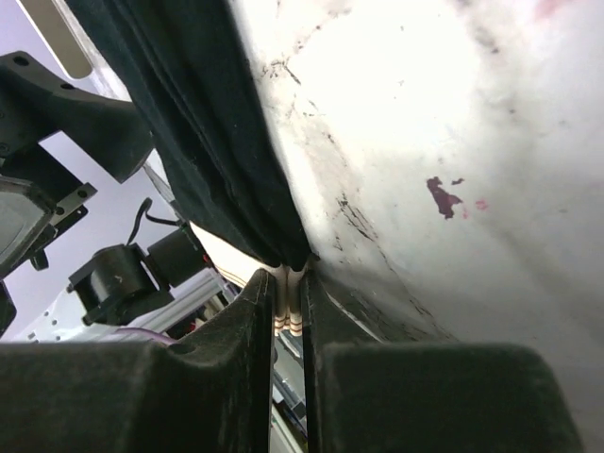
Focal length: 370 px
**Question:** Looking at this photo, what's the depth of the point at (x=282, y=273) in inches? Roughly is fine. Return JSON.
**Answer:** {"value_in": 5}

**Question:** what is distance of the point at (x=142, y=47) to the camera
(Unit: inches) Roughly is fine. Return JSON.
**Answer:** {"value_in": 3}

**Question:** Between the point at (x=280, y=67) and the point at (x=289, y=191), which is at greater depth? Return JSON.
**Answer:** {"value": "point at (x=289, y=191)"}

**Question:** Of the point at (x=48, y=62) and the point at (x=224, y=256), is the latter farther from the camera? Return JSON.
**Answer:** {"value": false}

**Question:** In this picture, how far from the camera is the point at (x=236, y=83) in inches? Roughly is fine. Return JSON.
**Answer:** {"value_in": 4}

